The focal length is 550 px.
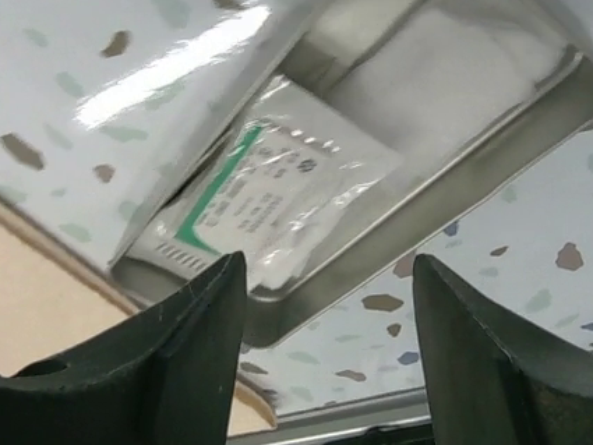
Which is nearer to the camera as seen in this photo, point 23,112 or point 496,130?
point 496,130

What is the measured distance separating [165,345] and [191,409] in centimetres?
1.6

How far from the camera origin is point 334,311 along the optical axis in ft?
0.97

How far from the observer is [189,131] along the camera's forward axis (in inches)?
8.54

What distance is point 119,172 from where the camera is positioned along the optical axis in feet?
0.78

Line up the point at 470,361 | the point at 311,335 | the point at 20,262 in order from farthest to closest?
the point at 311,335
the point at 20,262
the point at 470,361

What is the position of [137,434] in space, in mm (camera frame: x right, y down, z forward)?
(-20, 27, 71)

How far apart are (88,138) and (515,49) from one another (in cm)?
16.6

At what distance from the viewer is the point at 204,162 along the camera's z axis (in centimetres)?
20.6

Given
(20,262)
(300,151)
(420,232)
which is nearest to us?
(300,151)

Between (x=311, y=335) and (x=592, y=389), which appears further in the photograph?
(x=311, y=335)

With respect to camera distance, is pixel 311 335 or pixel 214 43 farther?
pixel 311 335

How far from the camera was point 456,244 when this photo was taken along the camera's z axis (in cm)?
24.8

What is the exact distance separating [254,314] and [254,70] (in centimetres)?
13.1

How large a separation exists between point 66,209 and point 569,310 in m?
0.25

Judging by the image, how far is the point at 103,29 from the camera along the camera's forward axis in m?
0.19

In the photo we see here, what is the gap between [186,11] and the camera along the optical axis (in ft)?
0.59

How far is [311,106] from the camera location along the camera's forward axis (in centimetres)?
18.0

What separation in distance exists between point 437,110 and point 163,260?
0.14 meters

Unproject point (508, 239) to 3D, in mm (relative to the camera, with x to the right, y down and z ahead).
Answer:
(95, 8, 241)

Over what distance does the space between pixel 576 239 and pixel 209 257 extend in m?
0.17

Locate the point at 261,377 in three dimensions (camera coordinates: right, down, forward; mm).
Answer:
(-22, 99, 359)

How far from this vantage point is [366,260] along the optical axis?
240 mm
